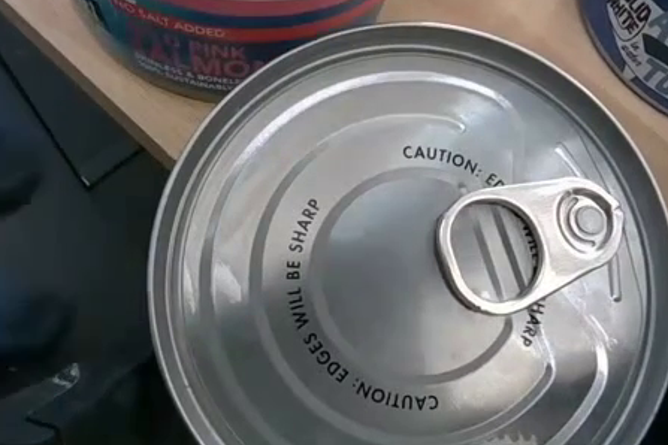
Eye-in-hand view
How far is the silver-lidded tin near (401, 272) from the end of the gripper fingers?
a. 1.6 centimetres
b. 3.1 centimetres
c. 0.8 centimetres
b.
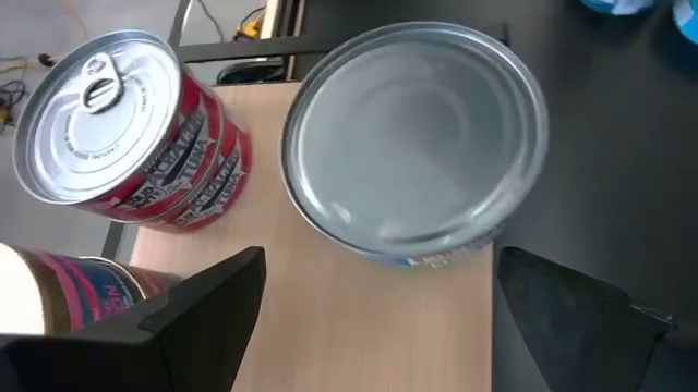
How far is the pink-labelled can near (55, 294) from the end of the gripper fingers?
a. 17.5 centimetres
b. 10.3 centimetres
b.
